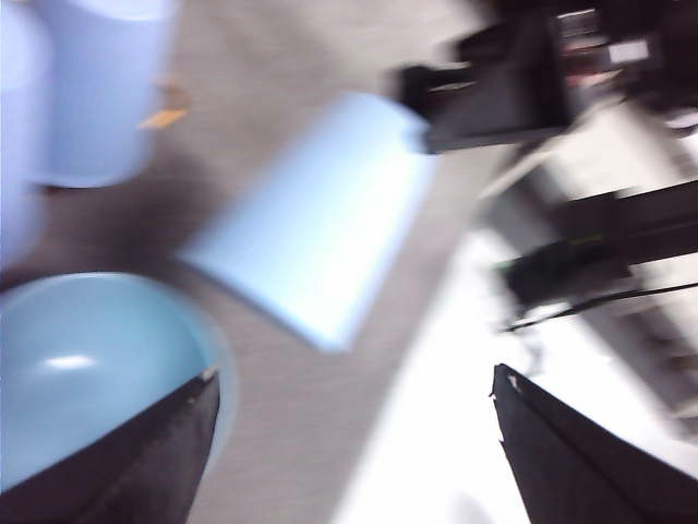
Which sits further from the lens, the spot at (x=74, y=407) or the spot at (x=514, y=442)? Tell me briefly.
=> The spot at (x=74, y=407), I'd say.
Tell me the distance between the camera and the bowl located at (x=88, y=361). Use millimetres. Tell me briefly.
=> The camera is 275mm from the bowl located at (x=88, y=361).
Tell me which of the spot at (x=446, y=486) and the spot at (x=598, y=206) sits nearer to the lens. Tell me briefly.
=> The spot at (x=446, y=486), it seems.
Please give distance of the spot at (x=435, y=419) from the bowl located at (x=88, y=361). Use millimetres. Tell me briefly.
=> Estimated: 271mm.
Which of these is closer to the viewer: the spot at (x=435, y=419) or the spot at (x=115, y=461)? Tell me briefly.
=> The spot at (x=115, y=461).
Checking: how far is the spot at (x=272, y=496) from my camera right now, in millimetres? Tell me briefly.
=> 314mm or so.
